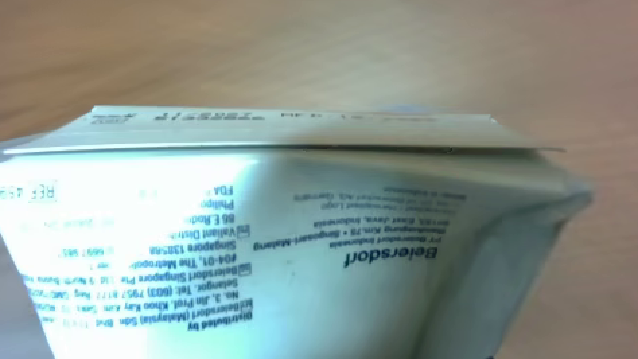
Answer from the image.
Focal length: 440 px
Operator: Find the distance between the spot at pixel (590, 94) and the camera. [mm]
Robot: 285 millimetres
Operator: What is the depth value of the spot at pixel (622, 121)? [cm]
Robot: 28.3 centimetres
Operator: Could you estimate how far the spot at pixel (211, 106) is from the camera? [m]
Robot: 0.316 metres
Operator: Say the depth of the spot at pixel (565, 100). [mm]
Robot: 287 millimetres
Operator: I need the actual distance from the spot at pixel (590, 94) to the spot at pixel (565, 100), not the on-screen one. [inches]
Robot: 0.6 inches
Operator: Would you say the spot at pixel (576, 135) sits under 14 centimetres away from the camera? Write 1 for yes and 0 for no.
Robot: 0
